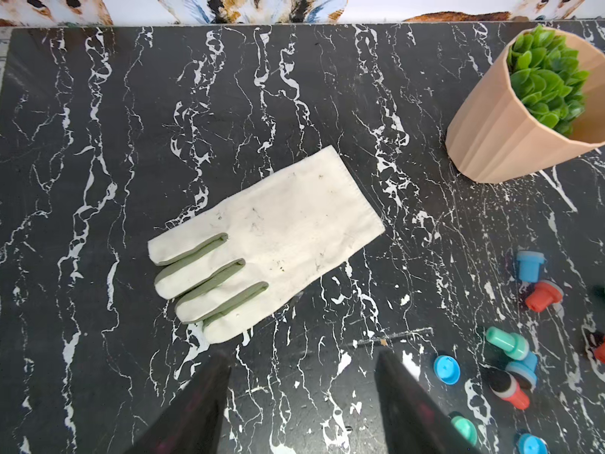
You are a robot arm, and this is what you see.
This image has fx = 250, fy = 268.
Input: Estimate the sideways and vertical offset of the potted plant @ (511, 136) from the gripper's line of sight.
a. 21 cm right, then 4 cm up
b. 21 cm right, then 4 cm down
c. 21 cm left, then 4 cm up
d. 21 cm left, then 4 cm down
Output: a.
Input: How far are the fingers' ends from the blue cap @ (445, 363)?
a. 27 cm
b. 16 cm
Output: a.
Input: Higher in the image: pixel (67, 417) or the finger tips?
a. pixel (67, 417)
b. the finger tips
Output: b.
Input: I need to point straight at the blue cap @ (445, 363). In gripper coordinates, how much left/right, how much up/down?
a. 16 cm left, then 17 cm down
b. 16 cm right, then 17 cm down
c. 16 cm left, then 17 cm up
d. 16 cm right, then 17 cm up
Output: b.
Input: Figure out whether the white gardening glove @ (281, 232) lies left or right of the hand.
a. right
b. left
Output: b.
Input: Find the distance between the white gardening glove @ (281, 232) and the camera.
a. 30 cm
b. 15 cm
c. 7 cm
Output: a.
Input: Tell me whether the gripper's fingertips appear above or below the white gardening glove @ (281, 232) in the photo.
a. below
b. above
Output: a.
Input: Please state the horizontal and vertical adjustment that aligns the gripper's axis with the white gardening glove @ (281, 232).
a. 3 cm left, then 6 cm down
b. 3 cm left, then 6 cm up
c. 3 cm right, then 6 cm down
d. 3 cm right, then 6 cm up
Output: a.
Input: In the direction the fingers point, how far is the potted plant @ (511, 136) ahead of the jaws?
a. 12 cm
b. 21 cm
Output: b.
